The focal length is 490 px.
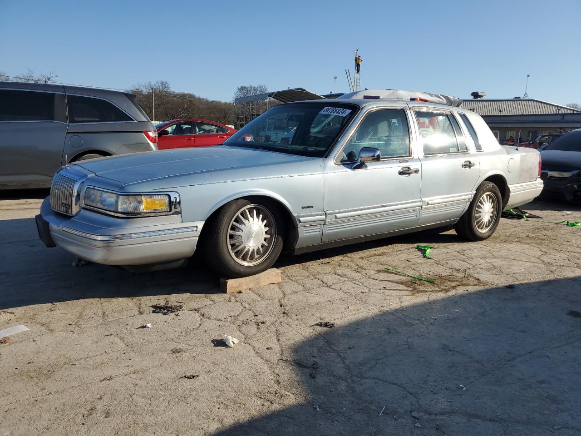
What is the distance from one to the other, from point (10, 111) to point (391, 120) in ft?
19.2

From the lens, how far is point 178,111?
125 ft

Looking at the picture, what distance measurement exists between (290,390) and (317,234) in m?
1.92

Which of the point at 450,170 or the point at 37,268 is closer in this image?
the point at 37,268

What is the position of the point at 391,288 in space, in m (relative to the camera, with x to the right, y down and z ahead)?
(0.86, 0.60, 4.18)

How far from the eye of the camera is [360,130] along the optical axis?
467cm

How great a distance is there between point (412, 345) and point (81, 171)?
2802mm

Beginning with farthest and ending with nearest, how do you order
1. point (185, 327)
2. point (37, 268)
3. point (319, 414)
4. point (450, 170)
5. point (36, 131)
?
point (36, 131) → point (450, 170) → point (37, 268) → point (185, 327) → point (319, 414)

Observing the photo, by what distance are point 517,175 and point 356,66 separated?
122 feet

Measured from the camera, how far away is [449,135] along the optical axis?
551 cm

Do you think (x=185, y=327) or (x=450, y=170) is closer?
(x=185, y=327)

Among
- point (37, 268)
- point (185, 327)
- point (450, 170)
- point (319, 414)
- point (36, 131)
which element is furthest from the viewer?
point (36, 131)

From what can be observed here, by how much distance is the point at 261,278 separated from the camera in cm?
405

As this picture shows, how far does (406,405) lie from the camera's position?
247 cm

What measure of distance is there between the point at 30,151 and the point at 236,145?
13.4 ft

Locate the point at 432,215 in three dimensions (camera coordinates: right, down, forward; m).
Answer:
(1.53, -0.02, 5.26)

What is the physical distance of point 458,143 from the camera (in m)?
5.56

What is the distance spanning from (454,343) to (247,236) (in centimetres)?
173

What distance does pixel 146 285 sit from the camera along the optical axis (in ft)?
13.2

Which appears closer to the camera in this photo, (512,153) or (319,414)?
(319,414)

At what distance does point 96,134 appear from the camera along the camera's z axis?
7738 mm

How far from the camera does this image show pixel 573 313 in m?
3.74

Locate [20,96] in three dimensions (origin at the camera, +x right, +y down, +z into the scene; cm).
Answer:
(-413, -187, 752)
